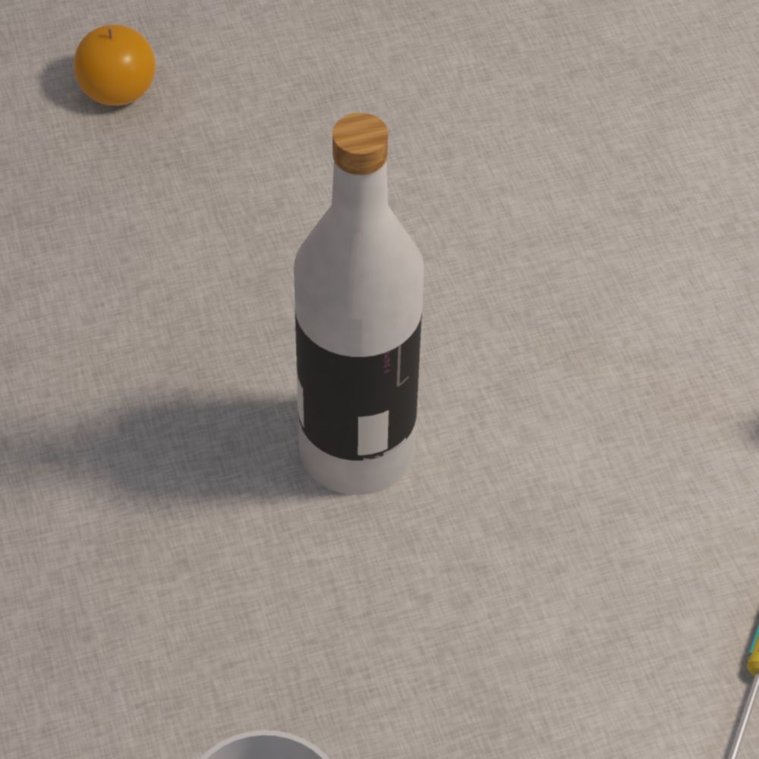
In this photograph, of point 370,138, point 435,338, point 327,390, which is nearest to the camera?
point 370,138

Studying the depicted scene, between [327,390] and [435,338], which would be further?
[435,338]

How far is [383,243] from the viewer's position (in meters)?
1.156

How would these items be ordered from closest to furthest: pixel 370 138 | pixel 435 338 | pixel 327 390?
pixel 370 138 < pixel 327 390 < pixel 435 338

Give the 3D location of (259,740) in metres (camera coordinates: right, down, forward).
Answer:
(-0.066, 0.199, 1.134)

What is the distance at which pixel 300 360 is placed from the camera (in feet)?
4.089

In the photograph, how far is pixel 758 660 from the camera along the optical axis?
1240mm

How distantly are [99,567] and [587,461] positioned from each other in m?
0.323

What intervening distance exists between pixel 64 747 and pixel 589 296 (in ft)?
1.569

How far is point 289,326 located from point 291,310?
0.014 metres

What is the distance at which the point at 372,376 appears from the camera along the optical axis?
1222 millimetres

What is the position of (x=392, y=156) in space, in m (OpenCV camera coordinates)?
(0.009, -0.162, 1.497)

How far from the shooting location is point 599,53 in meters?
1.562

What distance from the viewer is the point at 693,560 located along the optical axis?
51.23 inches

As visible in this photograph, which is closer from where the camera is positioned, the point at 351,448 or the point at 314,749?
the point at 314,749

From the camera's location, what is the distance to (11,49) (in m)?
1.555

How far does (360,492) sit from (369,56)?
0.393m

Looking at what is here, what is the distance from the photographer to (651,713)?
123.8cm

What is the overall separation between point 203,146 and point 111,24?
0.367 ft

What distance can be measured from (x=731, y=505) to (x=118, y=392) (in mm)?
410

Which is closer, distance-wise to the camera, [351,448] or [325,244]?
[325,244]

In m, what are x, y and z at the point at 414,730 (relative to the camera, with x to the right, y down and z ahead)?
(0.021, 0.210, 1.229)

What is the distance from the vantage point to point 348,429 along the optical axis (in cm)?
126.7
